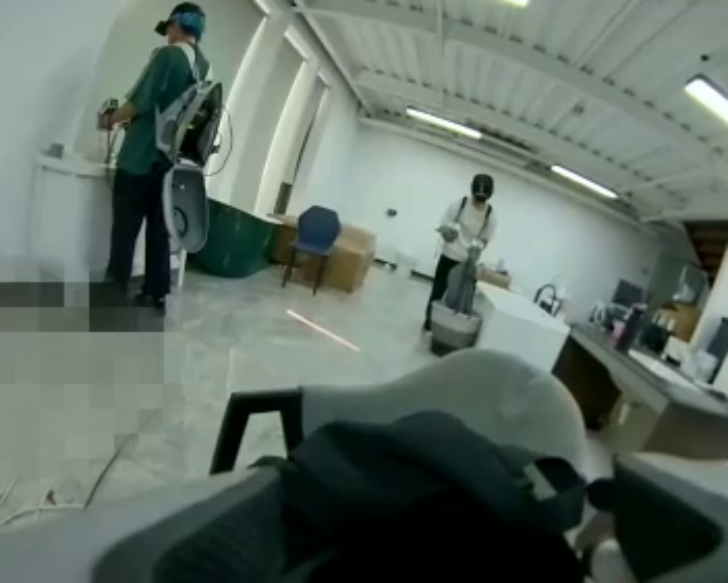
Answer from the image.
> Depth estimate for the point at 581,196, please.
That's 393.6 centimetres.
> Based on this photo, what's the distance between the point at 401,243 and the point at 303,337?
The distance is about 323.1 centimetres.
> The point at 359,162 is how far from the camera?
I'd estimate 506.3 centimetres.
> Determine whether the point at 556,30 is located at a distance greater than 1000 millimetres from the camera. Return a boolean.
true
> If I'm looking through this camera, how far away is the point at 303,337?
208.4 centimetres.
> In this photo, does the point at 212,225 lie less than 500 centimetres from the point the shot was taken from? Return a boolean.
true
